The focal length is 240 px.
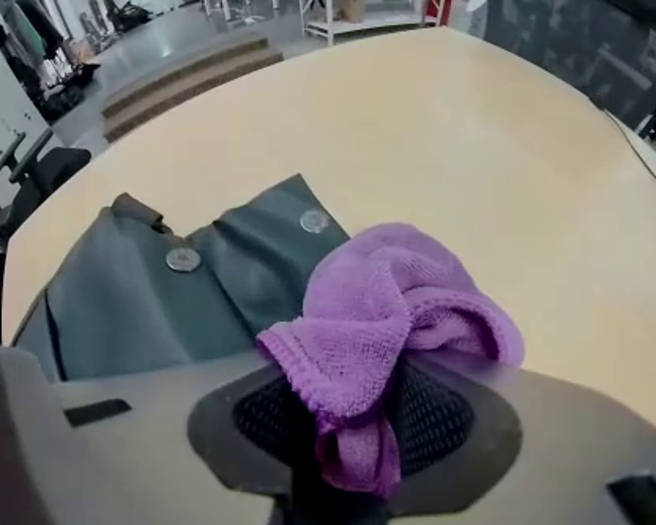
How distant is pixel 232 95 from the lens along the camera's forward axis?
26.8cm

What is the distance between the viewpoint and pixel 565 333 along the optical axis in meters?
0.120

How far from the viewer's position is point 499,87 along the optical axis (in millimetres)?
250

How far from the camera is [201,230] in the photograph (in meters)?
0.164

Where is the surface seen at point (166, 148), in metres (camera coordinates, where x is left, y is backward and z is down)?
(0.192, -0.232, -0.122)

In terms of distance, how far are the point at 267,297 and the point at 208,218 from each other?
9.4 centimetres

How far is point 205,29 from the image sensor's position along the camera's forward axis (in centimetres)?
216.6

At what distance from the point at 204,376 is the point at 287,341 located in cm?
3.1

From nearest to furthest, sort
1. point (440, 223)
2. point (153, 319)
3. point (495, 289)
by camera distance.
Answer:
point (153, 319) → point (495, 289) → point (440, 223)

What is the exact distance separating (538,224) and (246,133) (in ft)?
0.986

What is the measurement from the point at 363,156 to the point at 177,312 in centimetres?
18.5

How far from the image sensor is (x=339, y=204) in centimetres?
17.9

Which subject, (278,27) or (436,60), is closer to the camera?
(436,60)

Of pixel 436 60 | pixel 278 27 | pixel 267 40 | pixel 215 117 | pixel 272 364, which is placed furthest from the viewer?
pixel 278 27

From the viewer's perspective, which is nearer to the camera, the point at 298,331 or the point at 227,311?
the point at 298,331

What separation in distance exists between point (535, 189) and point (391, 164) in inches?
5.76

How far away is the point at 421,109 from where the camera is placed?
0.227m

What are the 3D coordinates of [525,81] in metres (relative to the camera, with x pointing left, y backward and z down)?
(-0.360, -0.265, -0.327)

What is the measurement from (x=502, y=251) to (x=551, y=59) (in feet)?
1.942

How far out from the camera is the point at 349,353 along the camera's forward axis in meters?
0.082

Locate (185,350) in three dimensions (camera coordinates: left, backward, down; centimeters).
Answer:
(7.1, -11.1, 4.5)

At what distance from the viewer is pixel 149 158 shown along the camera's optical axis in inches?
9.03

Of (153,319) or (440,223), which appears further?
(440,223)
